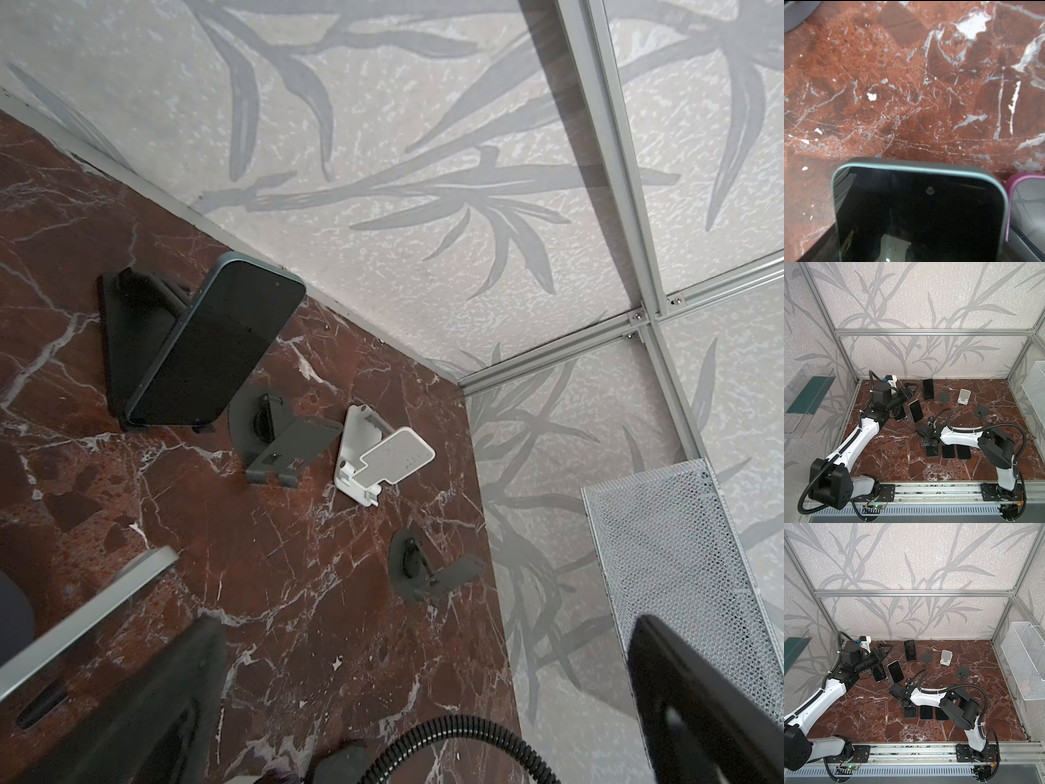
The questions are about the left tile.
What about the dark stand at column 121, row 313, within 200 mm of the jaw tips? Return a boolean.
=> False
